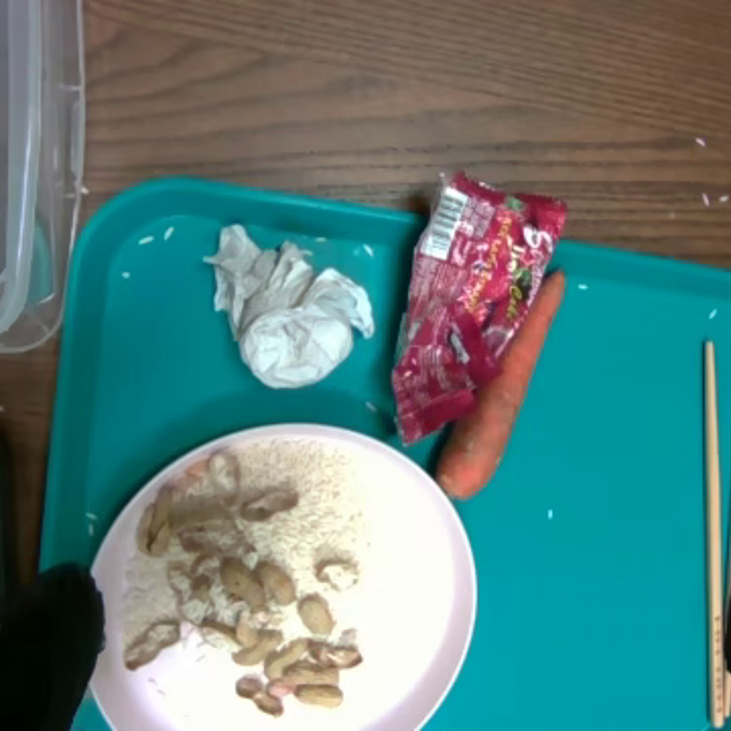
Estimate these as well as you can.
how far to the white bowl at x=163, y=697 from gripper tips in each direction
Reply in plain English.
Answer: Go 12.1 cm to the left, 21.1 cm down and 14.3 cm forward.
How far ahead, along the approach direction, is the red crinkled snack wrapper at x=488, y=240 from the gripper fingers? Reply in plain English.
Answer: Looks like 24.1 cm.
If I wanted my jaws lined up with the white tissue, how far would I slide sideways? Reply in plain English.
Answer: For the white tissue: 5.4 cm to the left.
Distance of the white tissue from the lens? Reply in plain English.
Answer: I'd estimate 29.8 cm.
